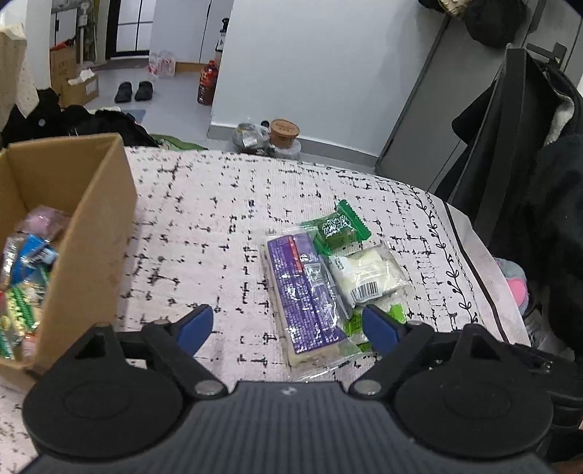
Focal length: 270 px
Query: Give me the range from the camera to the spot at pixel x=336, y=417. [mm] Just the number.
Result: 49
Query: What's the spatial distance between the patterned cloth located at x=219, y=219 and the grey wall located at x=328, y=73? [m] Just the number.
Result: 1.104
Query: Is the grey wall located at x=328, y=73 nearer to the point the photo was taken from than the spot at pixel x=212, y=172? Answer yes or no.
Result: No.
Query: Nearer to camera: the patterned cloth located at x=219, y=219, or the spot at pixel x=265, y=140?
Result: patterned cloth located at x=219, y=219
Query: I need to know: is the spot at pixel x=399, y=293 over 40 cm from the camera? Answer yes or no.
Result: No.
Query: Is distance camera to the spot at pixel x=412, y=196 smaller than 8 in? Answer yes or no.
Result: No.
